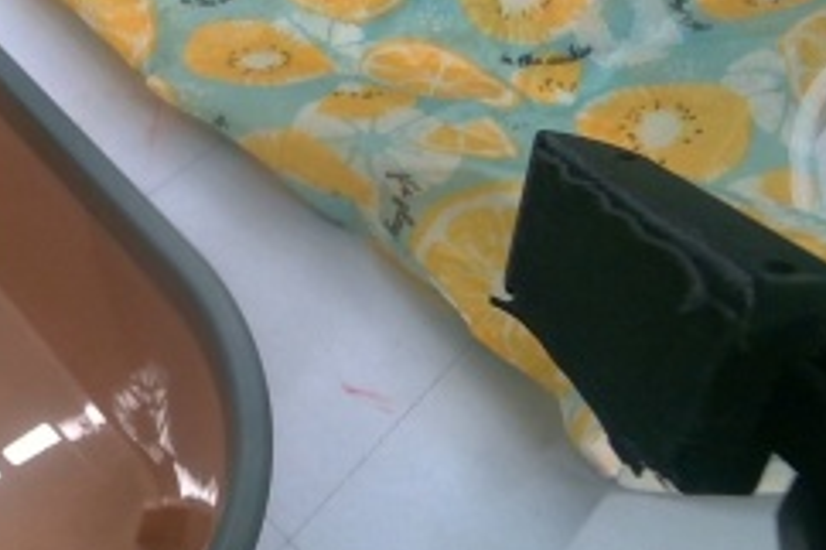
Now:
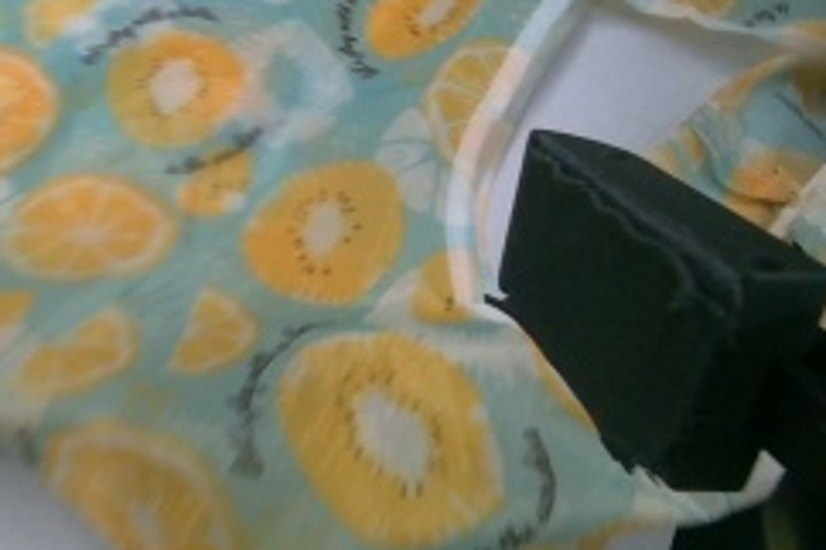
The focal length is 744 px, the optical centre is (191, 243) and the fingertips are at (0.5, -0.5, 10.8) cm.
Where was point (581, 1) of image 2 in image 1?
out of view
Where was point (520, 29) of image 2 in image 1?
out of view
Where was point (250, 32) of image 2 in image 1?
out of view
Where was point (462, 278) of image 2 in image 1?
[803, 195]
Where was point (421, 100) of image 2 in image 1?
[775, 43]
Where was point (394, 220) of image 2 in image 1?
[741, 131]
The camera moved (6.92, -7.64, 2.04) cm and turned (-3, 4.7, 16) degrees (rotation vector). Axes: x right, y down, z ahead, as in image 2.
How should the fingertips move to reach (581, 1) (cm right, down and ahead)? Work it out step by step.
Match in image 1: out of view, so can't triangulate
Depth: about 24.4 cm
Right of the camera = (x - centre x) * depth / focal length = (581 - 191) * 24.4 / 744 = 12.8 cm
Down from the camera = (y - centre y) * depth / focal length = (1 - 243) * 24.4 / 744 = -7.9 cm
From the fingertips = (right, down, depth) - fingertips = (12.8, -7.9, 24.4) - (0.5, -0.5, 10.8) = (12.3, -7.4, 13.6) cm
Between the fingers? no
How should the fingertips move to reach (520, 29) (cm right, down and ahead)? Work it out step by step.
Match in image 1: out of view, so can't triangulate
Depth: about 22.6 cm
Right of the camera = (x - centre x) * depth / focal length = (520 - 191) * 22.6 / 744 = 10.0 cm
Down from the camera = (y - centre y) * depth / focal length = (29 - 243) * 22.6 / 744 = -6.5 cm
From the fingertips = (right, down, depth) - fingertips = (10.0, -6.5, 22.6) - (0.5, -0.5, 10.8) = (9.5, -6.0, 11.8) cm
Between the fingers? no
